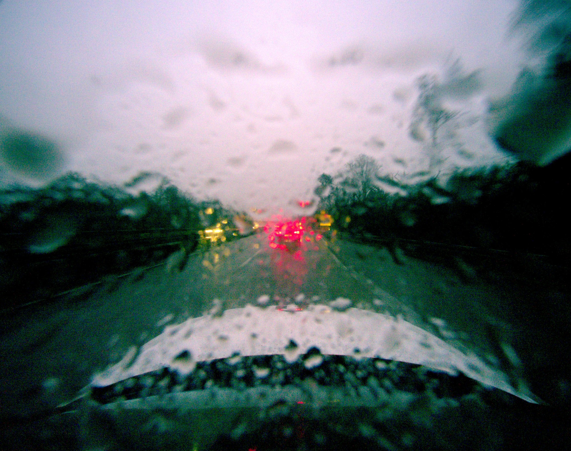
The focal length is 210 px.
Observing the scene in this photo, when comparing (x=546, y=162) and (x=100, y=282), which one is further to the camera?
(x=546, y=162)

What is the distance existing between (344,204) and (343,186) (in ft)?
12.1

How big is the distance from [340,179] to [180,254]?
37347 mm

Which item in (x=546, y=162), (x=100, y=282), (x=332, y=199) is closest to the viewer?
(x=100, y=282)

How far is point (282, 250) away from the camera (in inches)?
557

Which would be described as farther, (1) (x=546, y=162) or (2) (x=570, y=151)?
(1) (x=546, y=162)

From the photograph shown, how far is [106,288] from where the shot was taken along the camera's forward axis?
213 inches

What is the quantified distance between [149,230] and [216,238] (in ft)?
36.9

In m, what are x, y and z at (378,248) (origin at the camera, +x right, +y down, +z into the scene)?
(5.86, 1.55, 14.03)

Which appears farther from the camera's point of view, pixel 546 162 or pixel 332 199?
pixel 332 199

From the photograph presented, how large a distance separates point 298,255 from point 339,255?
32.0 meters

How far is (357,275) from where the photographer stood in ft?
21.7

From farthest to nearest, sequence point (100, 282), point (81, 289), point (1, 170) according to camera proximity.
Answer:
1. point (1, 170)
2. point (100, 282)
3. point (81, 289)

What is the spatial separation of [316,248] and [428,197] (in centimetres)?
2337

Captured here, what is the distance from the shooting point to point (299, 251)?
46.7 feet

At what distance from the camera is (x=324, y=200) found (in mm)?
44976

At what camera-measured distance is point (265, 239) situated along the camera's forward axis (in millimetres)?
14279

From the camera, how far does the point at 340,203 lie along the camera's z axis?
44518 millimetres

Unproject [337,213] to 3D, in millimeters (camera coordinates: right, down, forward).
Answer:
(10122, -2312, 44706)

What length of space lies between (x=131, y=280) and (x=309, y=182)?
40.9m

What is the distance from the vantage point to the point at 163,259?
10.3m

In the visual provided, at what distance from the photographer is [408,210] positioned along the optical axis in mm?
27539

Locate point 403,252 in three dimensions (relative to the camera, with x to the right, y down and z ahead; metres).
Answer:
(6.07, 1.49, 11.42)
